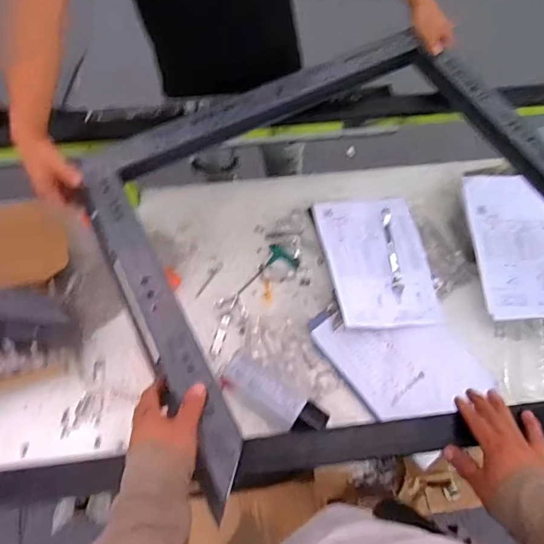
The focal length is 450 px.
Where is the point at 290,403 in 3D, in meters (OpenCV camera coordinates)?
(0.032, 0.222, 0.792)

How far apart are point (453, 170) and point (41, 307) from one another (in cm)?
90.6

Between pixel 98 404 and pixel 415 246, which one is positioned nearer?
pixel 98 404

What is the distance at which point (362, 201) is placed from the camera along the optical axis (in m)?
0.985

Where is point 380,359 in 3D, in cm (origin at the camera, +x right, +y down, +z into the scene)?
(20.3, 16.0, 85.6)

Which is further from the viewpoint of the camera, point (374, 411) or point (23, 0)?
point (374, 411)

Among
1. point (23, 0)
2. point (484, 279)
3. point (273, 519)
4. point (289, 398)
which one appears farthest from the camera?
point (273, 519)

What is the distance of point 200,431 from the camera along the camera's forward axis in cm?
54.5

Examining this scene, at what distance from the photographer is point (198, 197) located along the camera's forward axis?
3.339 feet

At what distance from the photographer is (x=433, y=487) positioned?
1089 mm

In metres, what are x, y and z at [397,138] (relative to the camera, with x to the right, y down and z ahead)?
(0.373, -0.399, 1.300)

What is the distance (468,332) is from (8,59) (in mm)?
947

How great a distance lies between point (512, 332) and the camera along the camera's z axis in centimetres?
85.8

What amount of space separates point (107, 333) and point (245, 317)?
0.272 meters

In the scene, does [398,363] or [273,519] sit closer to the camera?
[398,363]

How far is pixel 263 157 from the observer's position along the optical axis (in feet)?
4.566

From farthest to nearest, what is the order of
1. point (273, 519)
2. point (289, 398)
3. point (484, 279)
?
1. point (273, 519)
2. point (484, 279)
3. point (289, 398)

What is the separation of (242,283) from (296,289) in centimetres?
11.3

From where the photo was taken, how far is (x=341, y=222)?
0.963 meters

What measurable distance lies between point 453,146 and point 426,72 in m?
0.405

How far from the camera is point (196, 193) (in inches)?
40.33

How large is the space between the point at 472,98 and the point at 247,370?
61.4 centimetres

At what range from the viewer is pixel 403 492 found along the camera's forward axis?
3.405 feet
